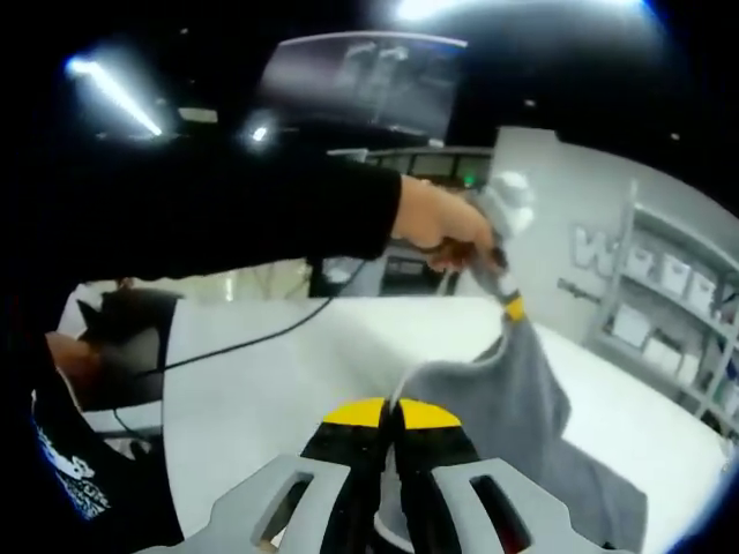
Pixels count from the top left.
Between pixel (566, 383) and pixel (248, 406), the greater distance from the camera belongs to pixel (566, 383).
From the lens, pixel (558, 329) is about 208.4 centimeters away.
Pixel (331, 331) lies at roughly 47.1 centimeters from the camera.
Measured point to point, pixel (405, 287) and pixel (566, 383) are 227.7 centimeters apart.
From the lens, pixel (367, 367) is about 39.0 centimeters away.
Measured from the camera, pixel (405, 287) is 271.2 centimeters away.
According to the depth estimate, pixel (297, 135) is 57.0 centimeters from the camera.
